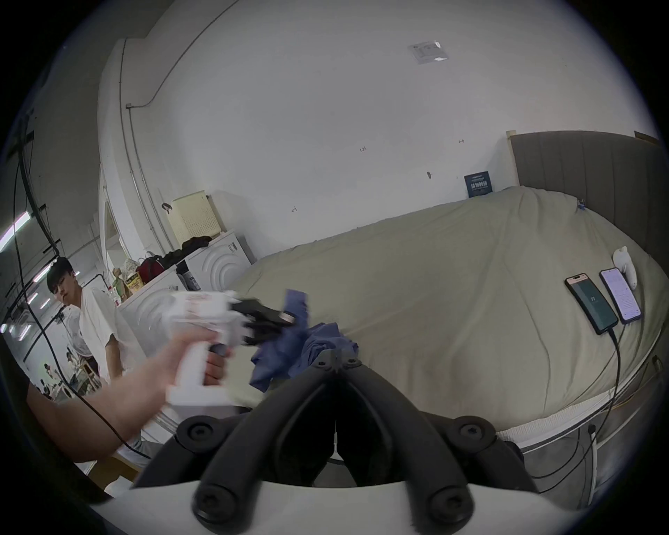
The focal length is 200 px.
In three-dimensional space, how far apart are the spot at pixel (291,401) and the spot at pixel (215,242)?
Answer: 1.644 m
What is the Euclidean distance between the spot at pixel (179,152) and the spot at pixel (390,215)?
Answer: 2.294 m
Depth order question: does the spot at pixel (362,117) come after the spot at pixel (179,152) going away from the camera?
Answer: no
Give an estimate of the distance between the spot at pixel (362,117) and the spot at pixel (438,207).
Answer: 0.720 m
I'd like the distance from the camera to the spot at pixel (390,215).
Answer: 1.247 m
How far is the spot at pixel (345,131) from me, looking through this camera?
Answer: 1.069 m
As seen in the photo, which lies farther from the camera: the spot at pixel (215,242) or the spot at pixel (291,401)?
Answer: the spot at pixel (215,242)
